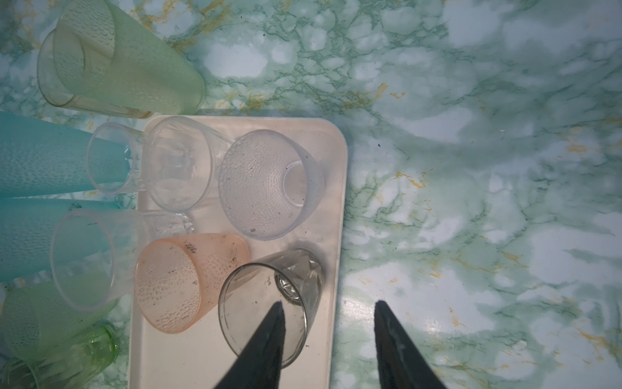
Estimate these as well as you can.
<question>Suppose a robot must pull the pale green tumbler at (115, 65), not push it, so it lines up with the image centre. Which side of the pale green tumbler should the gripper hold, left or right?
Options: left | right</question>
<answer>right</answer>
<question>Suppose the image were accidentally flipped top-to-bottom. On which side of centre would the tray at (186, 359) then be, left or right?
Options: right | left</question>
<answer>left</answer>
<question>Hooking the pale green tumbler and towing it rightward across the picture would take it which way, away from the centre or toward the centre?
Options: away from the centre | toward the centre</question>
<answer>toward the centre</answer>
